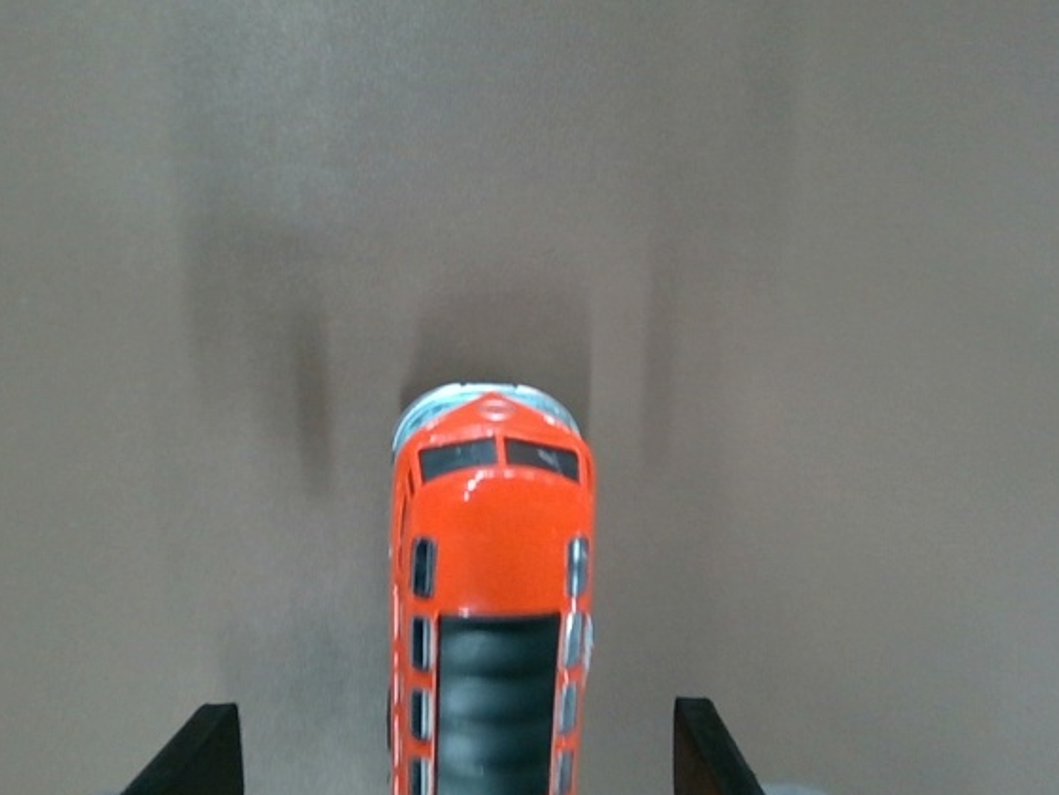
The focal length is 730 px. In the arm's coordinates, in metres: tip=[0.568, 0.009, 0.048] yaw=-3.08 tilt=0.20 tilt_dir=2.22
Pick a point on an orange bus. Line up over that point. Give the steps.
Orange bus: pixel (491, 457)
Spot straight below the gripper: (462, 715)
Gap right in the image ≈ 0.009 m
Gap up in the image ≈ 0.060 m
Image right, in the arm's axes = (cos(yaw), sin(yaw)) = (cos(-3.08), sin(-3.08)) = (-0.998, -0.062)
Image up, in the arm's axes = (-sin(yaw), cos(yaw)) = (0.062, -0.998)
Move = gap right * image right + gap up * image up = 0.009 * (-0.998, -0.062) + 0.060 * (0.062, -0.998) = (-0.005, -0.060) m
New position = tip + move = (0.568, 0.009) + (-0.005, -0.060) = (0.563, -0.051) m
Distance to move = sqrt((-0.005)^2 + (-0.060)^2) = 0.060 m
Lined up already (within 0.02 m)? 0.060 >= 0.02, so no
